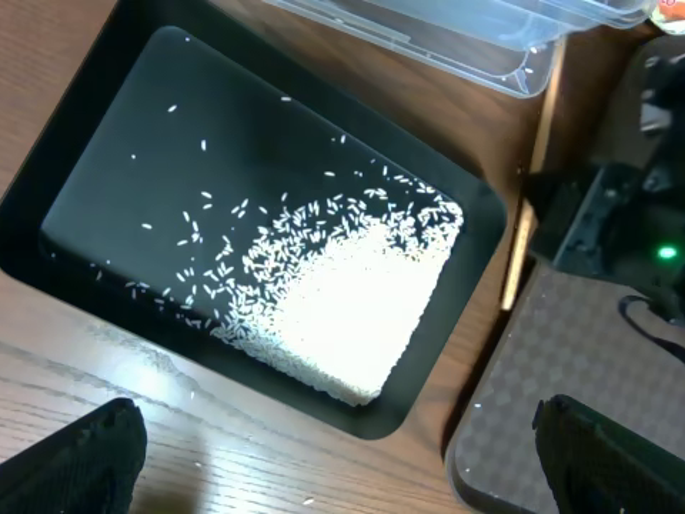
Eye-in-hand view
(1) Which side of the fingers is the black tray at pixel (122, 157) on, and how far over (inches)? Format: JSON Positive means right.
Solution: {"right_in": -5.4}
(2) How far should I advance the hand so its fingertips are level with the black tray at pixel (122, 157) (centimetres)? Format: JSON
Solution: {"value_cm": 22.2}
